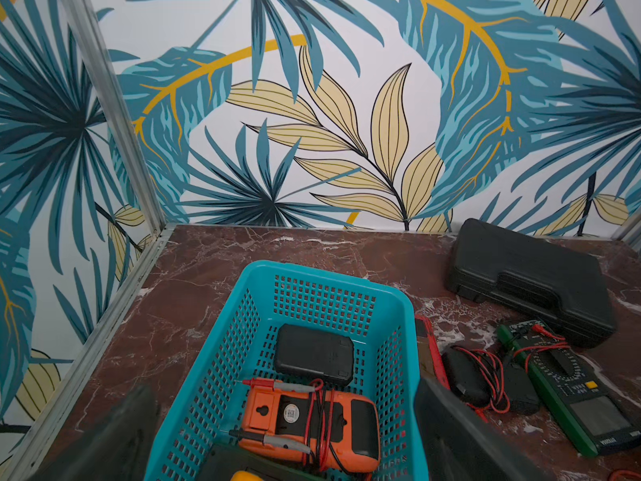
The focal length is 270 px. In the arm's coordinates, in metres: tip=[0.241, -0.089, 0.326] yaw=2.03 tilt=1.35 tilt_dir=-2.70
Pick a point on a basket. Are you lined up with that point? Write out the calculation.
Basket: pixel (280, 294)
Spot straight below the gripper: below the picture
Error right in the picture ~ 0.002 m
Error up in the picture ~ 0.261 m
Picture right, in the arm's axes = (cos(yaw), sin(yaw)) = (cos(2.03), sin(2.03)) = (-0.443, 0.896)
Picture up, in the arm's axes = (-sin(yaw), cos(yaw)) = (-0.896, -0.443)
Move = error right * picture right + error up * picture up = 0.002 * (-0.443, 0.896) + 0.261 * (-0.896, -0.443) = (-0.235, -0.114) m
Goal = tip + move = (0.241, -0.089) + (-0.235, -0.114) = (0.006, -0.203) m
Length of the move = sqrt((-0.235)**2 + (-0.114)**2) = 0.261 m
Lined up (within 0.02 m)? 0.261 >= 0.02, so no
